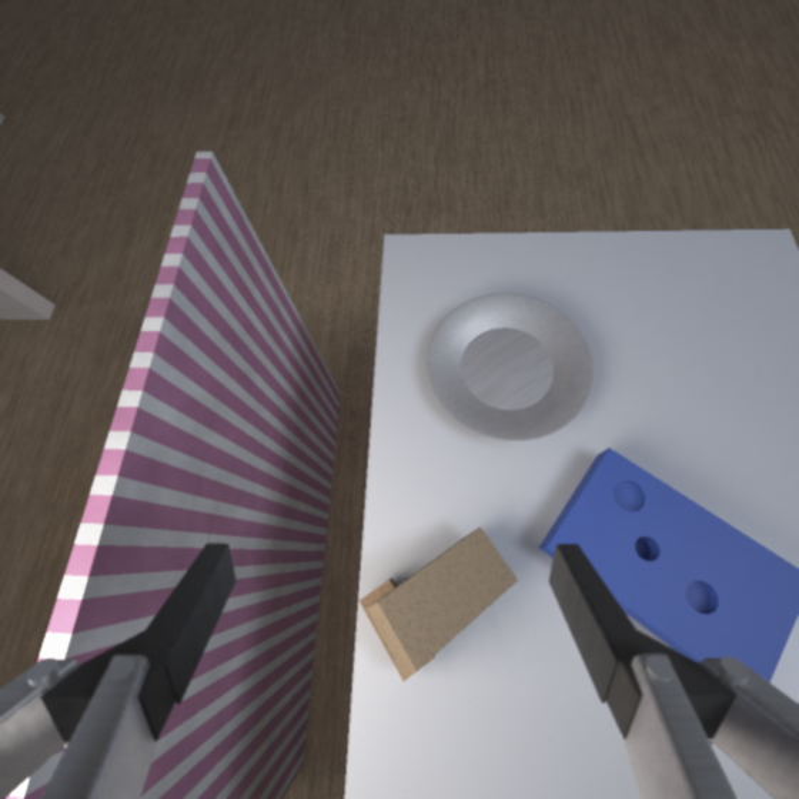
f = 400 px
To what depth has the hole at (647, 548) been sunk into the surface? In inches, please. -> 0.7 inches.
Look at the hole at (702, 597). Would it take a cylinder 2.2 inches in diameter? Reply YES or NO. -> NO.
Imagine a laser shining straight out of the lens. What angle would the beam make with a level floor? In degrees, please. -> 69°.
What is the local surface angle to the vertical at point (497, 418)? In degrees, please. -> 69°.
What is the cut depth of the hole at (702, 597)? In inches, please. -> 0.4 inches.
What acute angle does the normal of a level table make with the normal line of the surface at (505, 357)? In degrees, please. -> 0°.
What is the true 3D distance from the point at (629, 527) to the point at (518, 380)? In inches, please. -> 7.7 inches.
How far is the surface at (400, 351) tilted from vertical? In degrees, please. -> 90°.
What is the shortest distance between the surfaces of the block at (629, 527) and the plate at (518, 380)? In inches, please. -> 1.8 inches.
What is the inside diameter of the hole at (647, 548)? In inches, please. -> 0.9 inches.
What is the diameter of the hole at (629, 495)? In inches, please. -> 1.2 inches.
